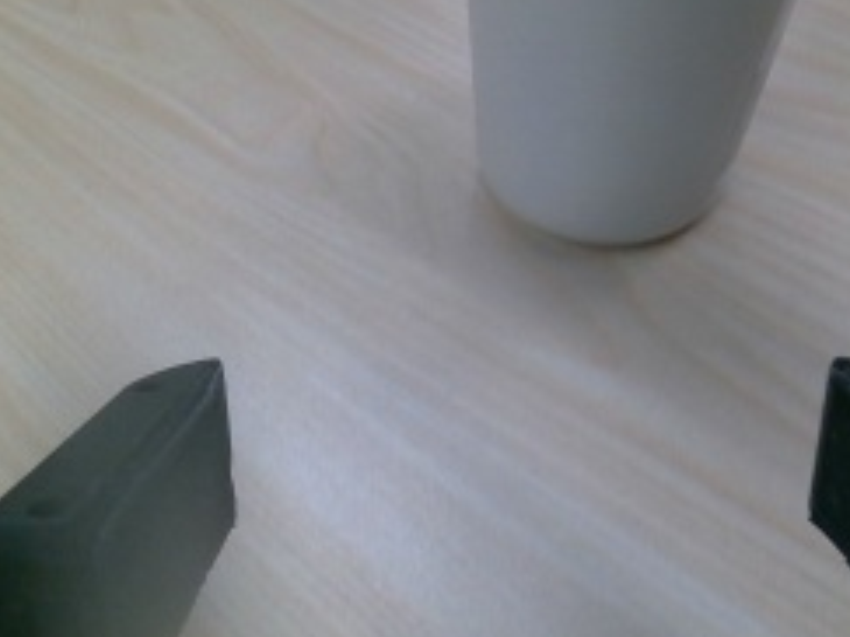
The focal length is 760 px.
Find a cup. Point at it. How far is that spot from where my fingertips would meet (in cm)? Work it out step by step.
Where the fingertips would meet: at (513, 397), depth ≈ 11.2 cm
Cup: at (631, 75), depth ≈ 15.4 cm
Forward = object depth - fingertip depth = 15.4 - 11.2 = 4.2 cm
Right of the fingertips ≈ 2.7 cm
Down from the fingertips ≈ -6.3 cm
Total distance = √(forward² + right² + down²) = √(4.2² + 2.7² + (-6.3)²) = 8.0 cm
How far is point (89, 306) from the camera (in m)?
0.202
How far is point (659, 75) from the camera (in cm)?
15.3
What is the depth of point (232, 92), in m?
0.248
